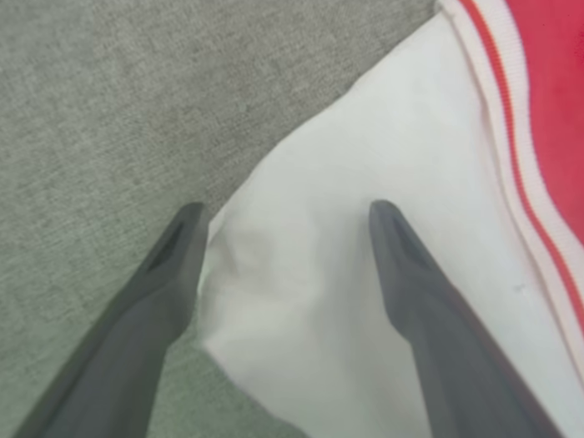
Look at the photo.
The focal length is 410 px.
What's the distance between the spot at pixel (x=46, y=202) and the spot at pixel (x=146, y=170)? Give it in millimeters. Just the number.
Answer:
29
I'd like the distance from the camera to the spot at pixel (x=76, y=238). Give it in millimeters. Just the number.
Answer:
115
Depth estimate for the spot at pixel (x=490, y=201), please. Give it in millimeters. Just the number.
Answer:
117
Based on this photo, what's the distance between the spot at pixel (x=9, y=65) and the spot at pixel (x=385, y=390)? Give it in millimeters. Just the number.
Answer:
140
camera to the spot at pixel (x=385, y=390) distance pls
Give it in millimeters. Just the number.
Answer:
112
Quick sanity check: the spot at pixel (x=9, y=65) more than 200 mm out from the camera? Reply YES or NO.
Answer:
NO
